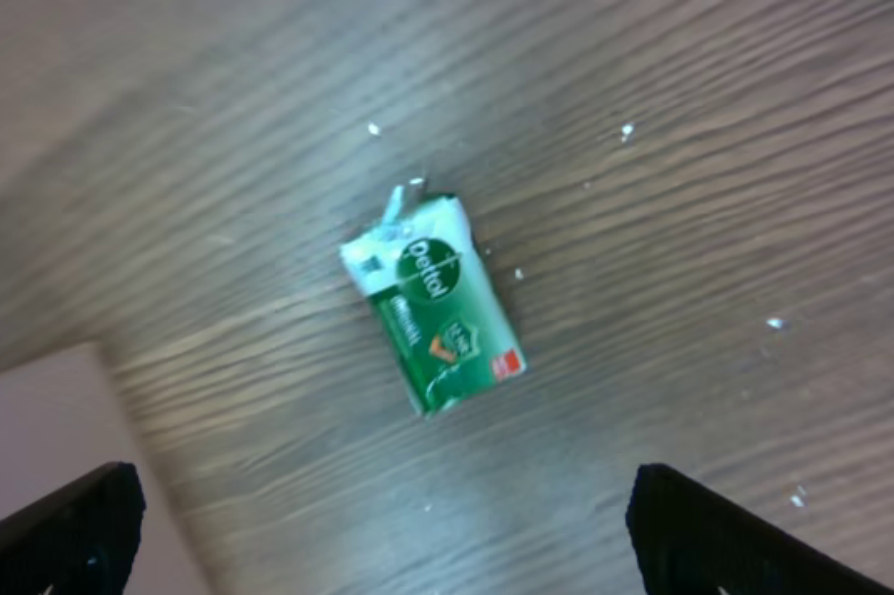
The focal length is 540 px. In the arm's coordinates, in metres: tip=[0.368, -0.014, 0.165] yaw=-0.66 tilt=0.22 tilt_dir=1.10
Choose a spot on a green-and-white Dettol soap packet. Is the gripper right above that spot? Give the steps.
Green-and-white Dettol soap packet: at (412, 264)
Going straight down, the gripper lands at: (393, 306)
Error right in the picture: about 0.009 m
Error up in the picture: about 0.020 m
Picture right, in the arm's axes = (cos(yaw), sin(yaw)) = (cos(-0.66), sin(-0.66)) = (0.790, -0.613)
Picture up, in the arm's axes = (-sin(yaw), cos(yaw)) = (0.613, 0.790)
Move = error right * picture right + error up * picture up = 0.009 * (0.790, -0.613) + 0.020 * (0.613, 0.790) = (0.019, 0.010) m
Goal = tip + move = (0.368, -0.014) + (0.019, 0.010) = (0.387, -0.004) m
Length of the move = sqrt(0.019^2 + 0.010^2) = 0.021 m
Lined up (within 0.02 m)? 0.021 >= 0.02, so no
